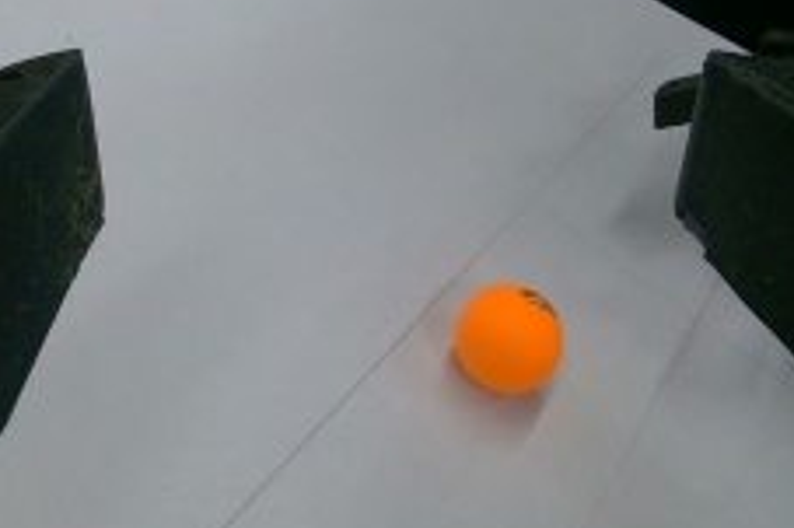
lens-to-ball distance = 271 millimetres
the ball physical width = 41 millimetres
